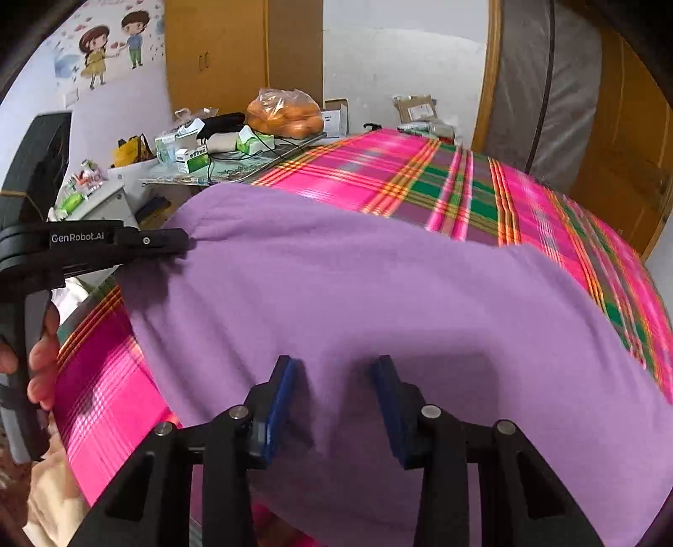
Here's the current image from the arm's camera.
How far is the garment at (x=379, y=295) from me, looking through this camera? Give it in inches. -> ~5.9 inches
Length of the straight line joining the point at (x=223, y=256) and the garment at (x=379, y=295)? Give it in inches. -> ~4.4 inches
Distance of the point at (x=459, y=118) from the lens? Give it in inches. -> ~41.7 inches
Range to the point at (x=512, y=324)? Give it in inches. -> ~5.2 inches
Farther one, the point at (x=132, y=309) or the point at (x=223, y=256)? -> the point at (x=223, y=256)
